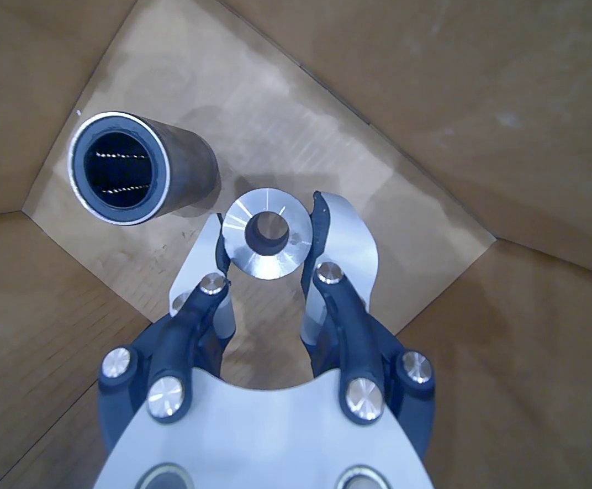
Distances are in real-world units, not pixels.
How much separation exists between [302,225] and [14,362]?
0.166 m

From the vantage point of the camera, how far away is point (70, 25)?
4.67 inches

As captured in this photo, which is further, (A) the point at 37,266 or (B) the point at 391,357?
(A) the point at 37,266

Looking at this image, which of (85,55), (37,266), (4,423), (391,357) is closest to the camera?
(391,357)

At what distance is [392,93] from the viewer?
108 millimetres

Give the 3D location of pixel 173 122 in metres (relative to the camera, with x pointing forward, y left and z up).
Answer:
(0.164, 0.085, 0.083)

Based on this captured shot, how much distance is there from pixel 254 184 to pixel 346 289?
0.377ft

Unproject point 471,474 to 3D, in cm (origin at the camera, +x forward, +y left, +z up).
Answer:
(10.7, -6.9, -9.1)

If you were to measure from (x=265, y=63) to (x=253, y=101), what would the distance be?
2.5cm

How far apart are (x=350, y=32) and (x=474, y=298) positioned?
161 millimetres

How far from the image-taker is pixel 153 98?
159 millimetres

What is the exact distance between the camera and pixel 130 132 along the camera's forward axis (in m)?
0.102

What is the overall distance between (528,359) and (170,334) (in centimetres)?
14.7

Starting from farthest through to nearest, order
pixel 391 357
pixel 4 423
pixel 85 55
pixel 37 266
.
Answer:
pixel 37 266 > pixel 85 55 > pixel 4 423 > pixel 391 357

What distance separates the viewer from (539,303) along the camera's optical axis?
130 mm

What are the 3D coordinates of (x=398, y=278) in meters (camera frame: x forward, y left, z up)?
(0.190, -0.070, -0.023)

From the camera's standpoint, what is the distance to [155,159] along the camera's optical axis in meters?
0.106

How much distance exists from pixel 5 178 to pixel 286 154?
0.195 meters

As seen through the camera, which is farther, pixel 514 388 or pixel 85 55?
pixel 85 55

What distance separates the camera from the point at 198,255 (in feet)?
0.317

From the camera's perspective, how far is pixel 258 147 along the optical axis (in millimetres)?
167

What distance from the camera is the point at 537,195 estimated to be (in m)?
0.098

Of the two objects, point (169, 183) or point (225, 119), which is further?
point (225, 119)
